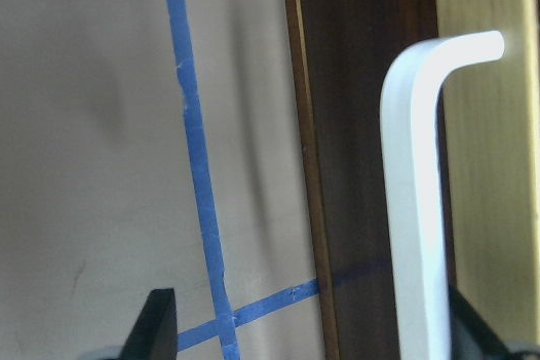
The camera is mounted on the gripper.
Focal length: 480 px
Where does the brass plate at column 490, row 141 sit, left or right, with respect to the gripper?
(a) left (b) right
b
